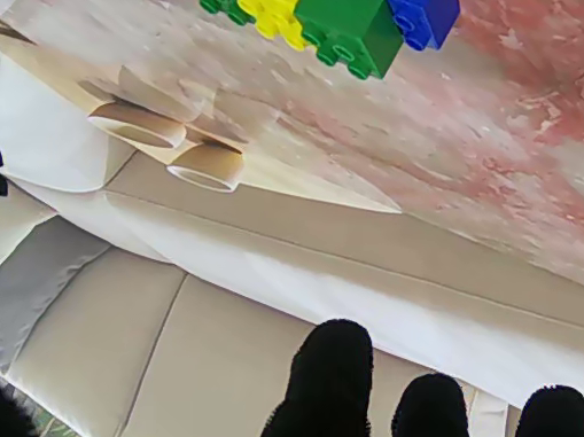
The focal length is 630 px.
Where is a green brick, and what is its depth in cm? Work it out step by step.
Pixel: (345, 15)
Edges: (298, 2), (397, 52)
Apparent span = √((397 − 298)² + (52 − 2)²) = 111 px
Actual span ≈ 4.1 cm
Depth = focal length × actual span / apparent span = 630 × 4.1 / 111 = 23.3 cm
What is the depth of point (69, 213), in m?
0.81
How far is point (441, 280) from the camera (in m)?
0.60
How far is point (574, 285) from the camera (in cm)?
54.7
